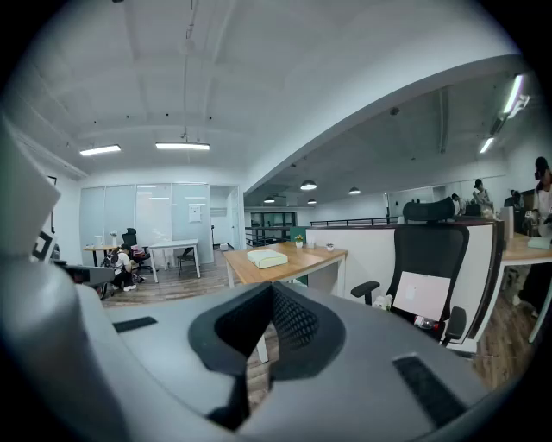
Prompt: Is the camera more than 1.7 m away from the surface at [225, 173]? Yes or no?
Response: Yes.

Prompt: What depth would a depth sensor at the camera report for the surface at [375, 258]?
Response: I'd say 0.92 m.

Prompt: What distance separates the surface at [272, 148] from the camera?
Response: Looks like 2.52 m.

Prompt: Compute the depth of the surface at [353, 228] in camera coordinates.
Response: Close to 1.12 m.

Prompt: Find the distance between the surface at [259, 196] and the camera.
Response: 5.63 m or so.

Prompt: If I'm looking through this camera, how far away is the surface at [255, 148]?
Response: The depth is 3.25 m.

Prompt: How far does the camera sit from the surface at [197, 116]?
Response: Looks like 2.42 m.

